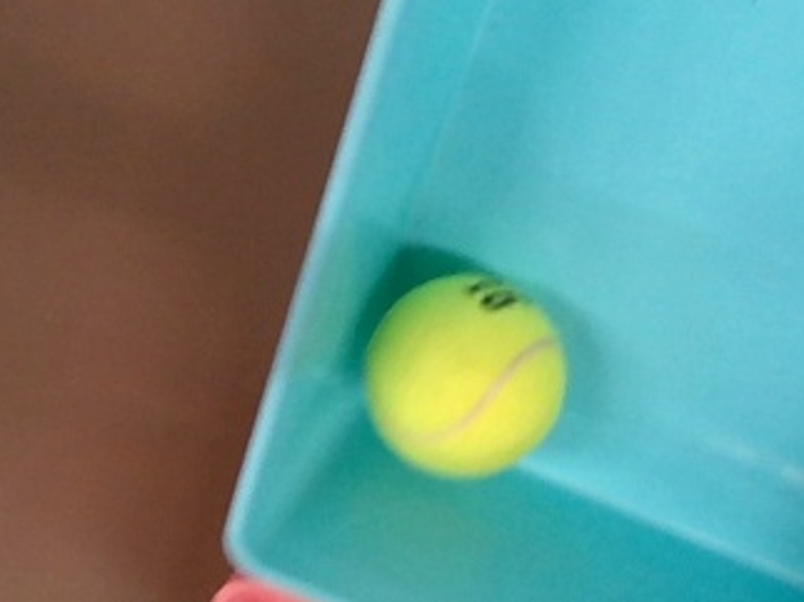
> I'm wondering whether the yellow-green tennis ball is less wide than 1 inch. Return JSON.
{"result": false}
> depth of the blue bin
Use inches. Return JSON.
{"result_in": 11.3}
